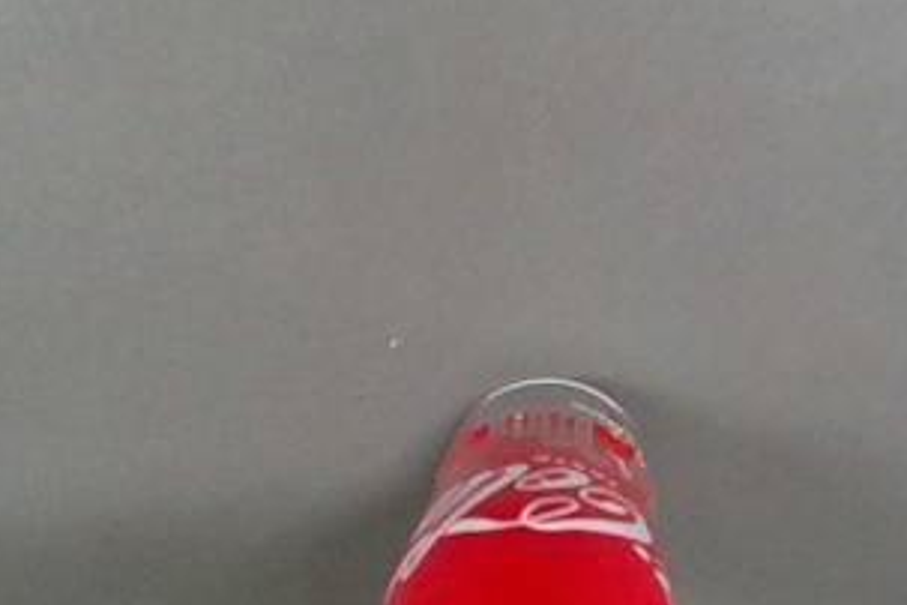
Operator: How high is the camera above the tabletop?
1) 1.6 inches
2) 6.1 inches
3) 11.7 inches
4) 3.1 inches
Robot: 3
